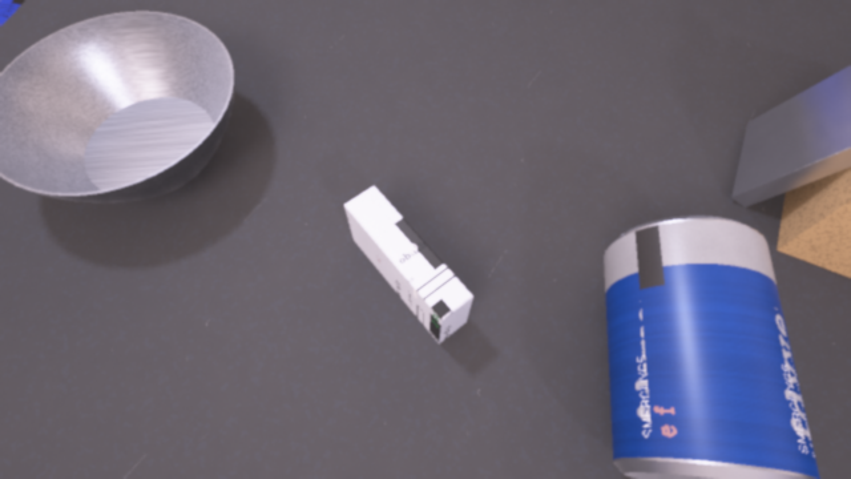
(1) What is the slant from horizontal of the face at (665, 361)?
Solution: 43°.
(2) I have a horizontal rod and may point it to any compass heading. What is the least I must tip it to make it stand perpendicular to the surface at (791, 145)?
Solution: 20°.
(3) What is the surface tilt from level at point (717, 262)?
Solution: 6°.
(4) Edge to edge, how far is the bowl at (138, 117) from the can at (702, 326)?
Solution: 9 inches.
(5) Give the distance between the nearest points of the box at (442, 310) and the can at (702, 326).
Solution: 3 inches.
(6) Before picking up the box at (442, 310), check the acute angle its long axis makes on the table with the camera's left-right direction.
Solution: 51°.
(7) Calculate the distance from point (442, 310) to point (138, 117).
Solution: 10 inches.
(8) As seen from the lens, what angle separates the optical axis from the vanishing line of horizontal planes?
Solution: 63°.
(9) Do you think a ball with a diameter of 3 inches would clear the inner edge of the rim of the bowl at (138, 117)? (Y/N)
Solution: Y.
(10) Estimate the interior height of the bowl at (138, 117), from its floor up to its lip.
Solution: 2 inches.
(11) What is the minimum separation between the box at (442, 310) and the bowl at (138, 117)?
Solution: 3 inches.
